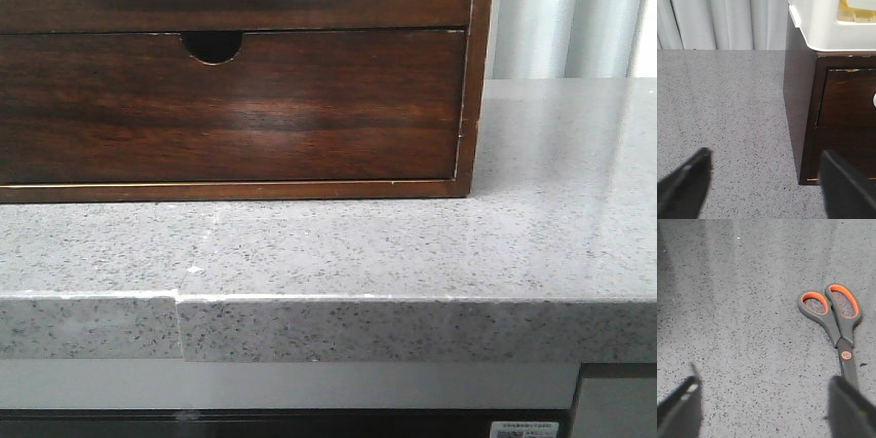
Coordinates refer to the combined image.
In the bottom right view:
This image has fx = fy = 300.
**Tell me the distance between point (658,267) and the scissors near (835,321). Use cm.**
26.6 cm

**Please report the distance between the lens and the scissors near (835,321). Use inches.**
14.2 in

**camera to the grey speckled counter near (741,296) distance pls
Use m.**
0.402 m

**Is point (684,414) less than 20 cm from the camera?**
yes

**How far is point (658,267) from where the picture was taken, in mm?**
437 mm

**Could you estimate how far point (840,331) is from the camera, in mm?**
354 mm

